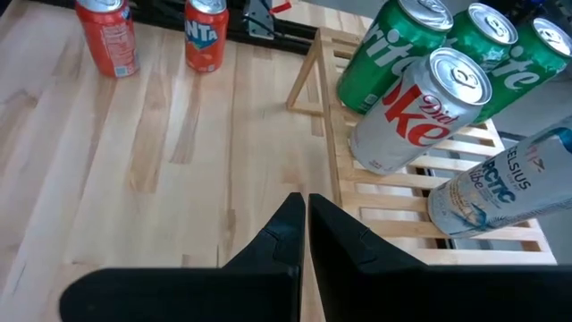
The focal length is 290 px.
Prompt: For a two-finger grasp, how wide is the silver cola can at pixel (430, 104) (inches)? Format: JSON
Response: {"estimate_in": 2.3}

Prompt: Estimate, in the real 3D scene, the distance from the silver cola can at pixel (430, 104) to the green can at pixel (412, 23). In inches, please. Format: JSON
Response: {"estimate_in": 3.1}

Prompt: How far back from the lens is the green can at pixel (412, 23) (inches)? Format: JSON
Response: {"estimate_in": 9.5}

